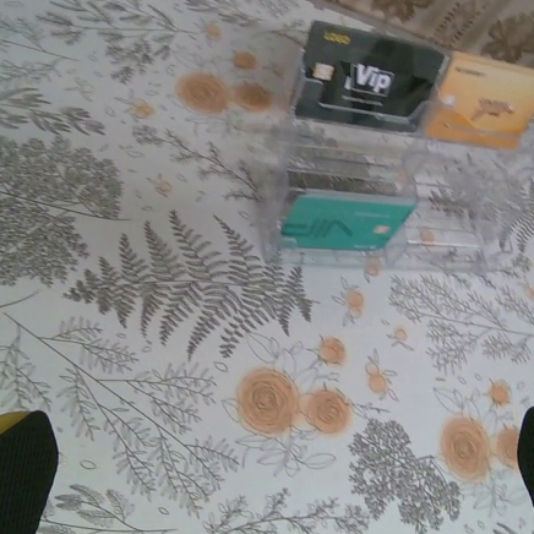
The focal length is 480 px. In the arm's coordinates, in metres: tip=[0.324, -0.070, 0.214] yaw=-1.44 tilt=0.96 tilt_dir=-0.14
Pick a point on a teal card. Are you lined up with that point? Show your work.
Teal card: at (345, 223)
Where the gripper would land, going straight down: (159, 470)
Offset right in the image ≈ 0.108 m
Offset up in the image ≈ 0.154 m
Image right, in the arm's axes = (cos(yaw), sin(yaw)) = (cos(-1.44), sin(-1.44)) = (0.130, -0.991)
Image up, in the arm's axes = (-sin(yaw), cos(yaw)) = (0.991, 0.130)
Move = offset right · image right + offset up · image up = 0.108 · (0.130, -0.991) + 0.154 · (0.991, 0.130) = (0.167, -0.087) m
Target = tip + move = (0.324, -0.070) + (0.167, -0.087) = (0.491, -0.157) m
Distance to move = √(0.167² + (-0.087)²) = 0.188 m
Lined up (within 0.02 m)? 0.188 ≥ 0.02, so no
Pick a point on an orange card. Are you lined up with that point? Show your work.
Orange card: at (488, 101)
Where the gripper would land, going straight down: (159, 470)
Offset right in the image ≈ 0.193 m
Offset up in the image ≈ 0.233 m
Image right, in the arm's axes = (cos(yaw), sin(yaw)) = (cos(-1.44), sin(-1.44)) = (0.130, -0.991)
Image up, in the arm's axes = (-sin(yaw), cos(yaw)) = (0.991, 0.130)
Move = offset right · image right + offset up · image up = 0.193 · (0.130, -0.991) + 0.233 · (0.991, 0.130) = (0.256, -0.161) m
Target = tip + move = (0.324, -0.070) + (0.256, -0.161) = (0.580, -0.231) m
Distance to move = √(0.256² + (-0.161)²) = 0.302 m
Lined up (within 0.02 m)? 0.302 ≥ 0.02, so no
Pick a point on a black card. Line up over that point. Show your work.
Black card: at (366, 80)
Where the gripper would land, going straight down: (159, 470)
Offset right in the image ≈ 0.097 m
Offset up in the image ≈ 0.223 m
Image right, in the arm's axes = (cos(yaw), sin(yaw)) = (cos(-1.44), sin(-1.44)) = (0.130, -0.991)
Image up, in the arm's axes = (-sin(yaw), cos(yaw)) = (0.991, 0.130)
Move = offset right · image right + offset up · image up = 0.097 · (0.130, -0.991) + 0.223 · (0.991, 0.130) = (0.234, -0.067) m
Target = tip + move = (0.324, -0.070) + (0.234, -0.067) = (0.558, -0.137) m
Distance to move = √(0.234² + (-0.067)²) = 0.243 m
Lined up already (within 0.02 m)? 0.243 ≥ 0.02, so no
